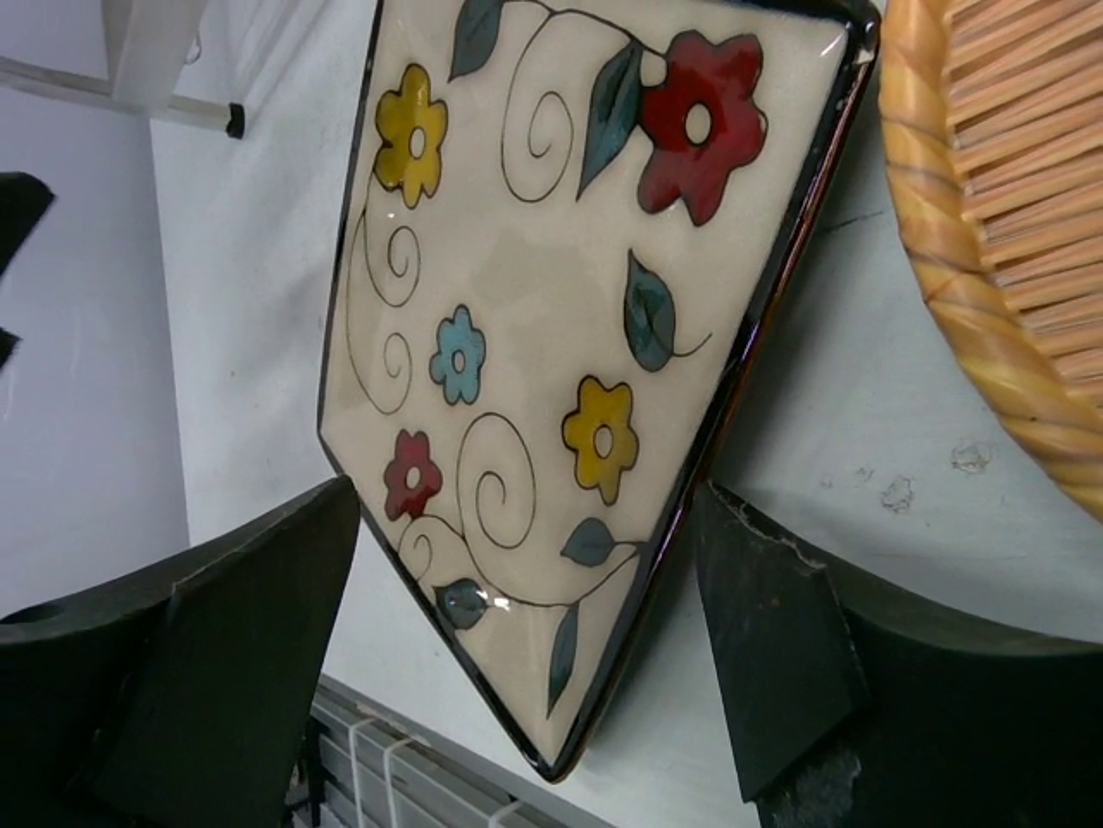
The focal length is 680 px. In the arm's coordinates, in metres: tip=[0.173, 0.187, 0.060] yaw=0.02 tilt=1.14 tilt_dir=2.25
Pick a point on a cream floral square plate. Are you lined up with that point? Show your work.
Cream floral square plate: at (583, 194)
Where the gripper would land if it went straight down: (633, 484)
Error right in the image ≈ -0.025 m
Error up in the image ≈ 0.077 m
Image right, in the arm's axes = (cos(yaw), sin(yaw)) = (cos(0.02), sin(0.02)) = (1.000, 0.020)
Image up, in the arm's axes = (-sin(yaw), cos(yaw)) = (-0.020, 1.000)
Move = error right × image right + error up × image up = -0.025 × (1.000, 0.020) + 0.077 × (-0.020, 1.000) = (-0.027, 0.076) m
New position = tip + move = (0.173, 0.187) + (-0.027, 0.076) = (0.146, 0.263) m
Distance to move = √((-0.027)² + 0.076²) = 0.081 m
Lined up (within 0.02 m)? 0.081 ≥ 0.02, so no
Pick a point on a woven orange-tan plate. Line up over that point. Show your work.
Woven orange-tan plate: at (990, 81)
Where the gripper would land if it went straight down: (633, 484)
Error right in the image ≈ 0.077 m
Error up in the image ≈ 0.072 m
Image right, in the arm's axes = (cos(yaw), sin(yaw)) = (cos(0.02), sin(0.02)) = (1.000, 0.020)
Image up, in the arm's axes = (-sin(yaw), cos(yaw)) = (-0.020, 1.000)
Move = error right × image right + error up × image up = 0.077 × (1.000, 0.020) + 0.072 × (-0.020, 1.000) = (0.076, 0.074) m
New position = tip + move = (0.173, 0.187) + (0.076, 0.074) = (0.249, 0.261) m
Distance to move = √(0.076² + 0.074²) = 0.106 m
Already lined up (within 0.02 m)? 0.106 ≥ 0.02, so no
